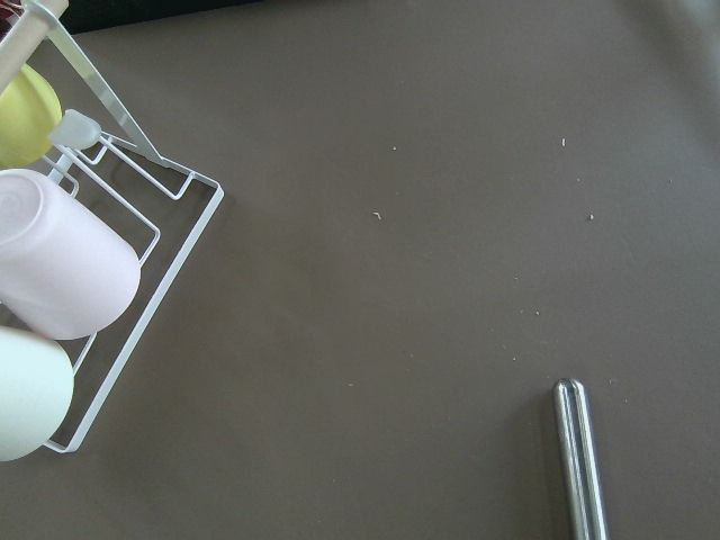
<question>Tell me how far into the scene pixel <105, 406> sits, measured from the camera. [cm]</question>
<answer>38.4 centimetres</answer>
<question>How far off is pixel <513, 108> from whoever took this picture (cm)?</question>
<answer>46.2 centimetres</answer>
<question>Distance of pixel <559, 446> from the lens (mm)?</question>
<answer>379 millimetres</answer>
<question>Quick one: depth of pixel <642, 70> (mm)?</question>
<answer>476 millimetres</answer>
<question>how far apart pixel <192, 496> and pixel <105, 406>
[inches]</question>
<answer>3.7 inches</answer>
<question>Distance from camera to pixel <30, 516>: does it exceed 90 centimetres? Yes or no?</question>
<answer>no</answer>
